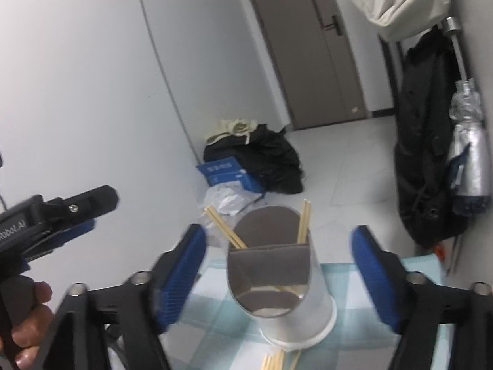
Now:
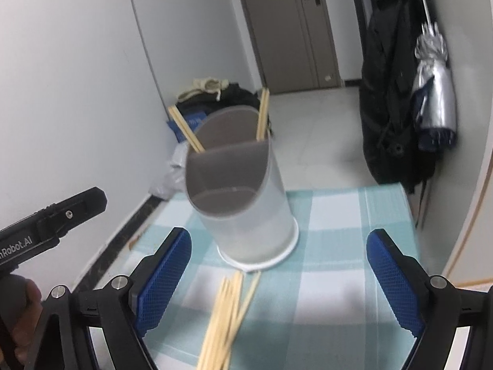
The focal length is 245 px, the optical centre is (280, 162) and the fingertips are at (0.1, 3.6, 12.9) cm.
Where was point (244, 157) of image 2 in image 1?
[287, 256]
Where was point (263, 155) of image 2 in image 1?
[304, 257]
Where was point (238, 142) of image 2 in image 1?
[278, 243]
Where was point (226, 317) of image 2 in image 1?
out of view
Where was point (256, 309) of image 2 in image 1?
out of view
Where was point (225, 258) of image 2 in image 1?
[266, 336]
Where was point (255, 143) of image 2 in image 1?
[296, 246]
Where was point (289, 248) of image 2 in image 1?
[327, 327]
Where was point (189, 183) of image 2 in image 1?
[230, 274]
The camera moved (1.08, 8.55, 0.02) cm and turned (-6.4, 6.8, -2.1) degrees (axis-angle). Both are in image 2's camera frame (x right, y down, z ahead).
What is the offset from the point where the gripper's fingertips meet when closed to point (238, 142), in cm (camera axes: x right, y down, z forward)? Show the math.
In image 1: (278, 243)
Lens distortion: small
With the camera's turn undone = (278, 243) rotated by (6.4, -6.8, 2.1) degrees = (247, 213)
Shift in y = 213 - 142 = 71 px
Pixels from centre = 213 - 162 = 51 px
Depth = (focal length * move down - pixels from centre * move ahead) / shift = (245 * 8.55 - 51 * 0.02) / 71 = (2094.75 - 1.02) / 71 = 2093.73 / 71 = 29.5 cm
Right of the camera = (x - centre x) * depth / focal length = (238 - 280) * 29.5 / 245 = -5.1 cm
Down from the camera = (y - centre y) * depth / focal length = (142 - 162) * 29.5 / 245 = -2.4 cm
Offset = (right, down, depth) - fingertips = (-5.1, -2.4, 29.5) - (0.1, 3.6, 12.9) = (-5.2, -6.0, 16.6) cm
If I closed now, would that point be between the fingertips? no
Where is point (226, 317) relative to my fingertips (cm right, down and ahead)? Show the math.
In image 1: out of view, so can't triangulate
Depth ~ 23.3 cm
Right of the camera ~ -6.2 cm
Down from the camera ~ 17.6 cm
Offset = (right, down, depth) - fingertips = (-6.2, 17.6, 23.3) - (0.1, 3.6, 12.9) = (-6.3, 14.0, 10.4) cm
If I closed now, would that point be between the fingertips? no
